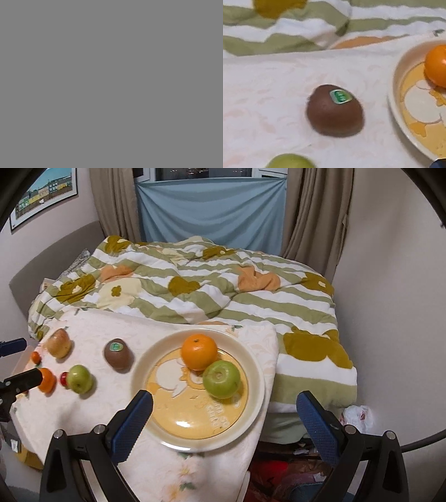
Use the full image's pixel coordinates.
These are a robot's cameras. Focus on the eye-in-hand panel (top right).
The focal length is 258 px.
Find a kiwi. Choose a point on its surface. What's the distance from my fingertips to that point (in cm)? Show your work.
Where the fingertips would meet: at (319, 152), depth ≈ 13.1 cm
Kiwi: at (335, 110), depth ≈ 26.7 cm
Forward = object depth - fingertip depth = 26.7 - 13.1 = 13.6 cm
Right of the fingertips ≈ 1.5 cm
Down from the fingertips ≈ -0.8 cm
Distance = √(forward² + right² + down²) = √(13.6² + 1.5² + (-0.8)²) = 13.7 cm
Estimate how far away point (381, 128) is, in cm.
29.3
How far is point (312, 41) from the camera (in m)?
0.585
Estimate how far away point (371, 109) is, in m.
0.309
